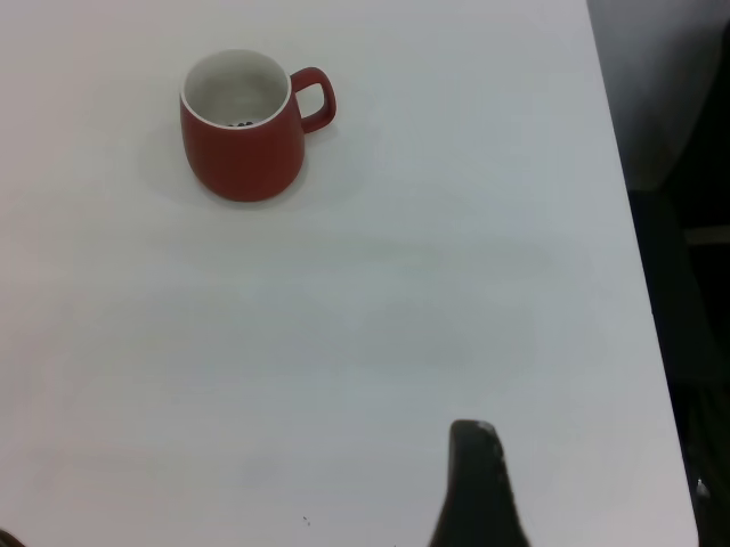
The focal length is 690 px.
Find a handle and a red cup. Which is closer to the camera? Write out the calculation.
Handle: pixel (308, 76), depth ≈ 56.3 cm
Red cup: pixel (259, 154), depth ≈ 50.7 cm
Compare the depths: 50.7 < 56.3
Closer to the camera: red cup
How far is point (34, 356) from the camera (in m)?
0.49
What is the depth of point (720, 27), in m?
0.93
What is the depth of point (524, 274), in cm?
52.9
